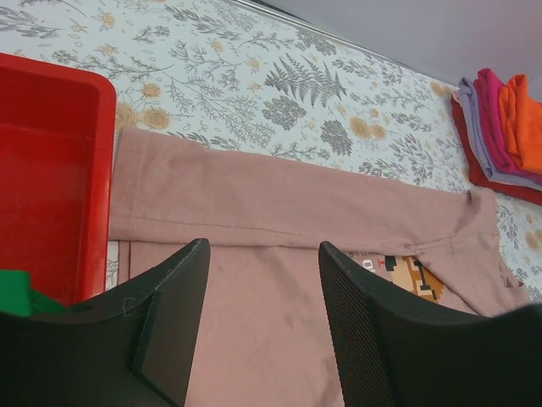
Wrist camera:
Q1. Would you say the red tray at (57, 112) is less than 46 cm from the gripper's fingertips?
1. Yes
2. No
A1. 1

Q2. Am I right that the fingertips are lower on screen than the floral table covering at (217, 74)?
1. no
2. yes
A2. 2

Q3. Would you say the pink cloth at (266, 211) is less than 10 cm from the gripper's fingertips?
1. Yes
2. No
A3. 2

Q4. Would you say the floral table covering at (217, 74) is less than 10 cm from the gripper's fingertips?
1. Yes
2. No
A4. 2

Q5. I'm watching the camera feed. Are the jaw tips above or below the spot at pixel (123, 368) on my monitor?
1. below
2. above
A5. 2

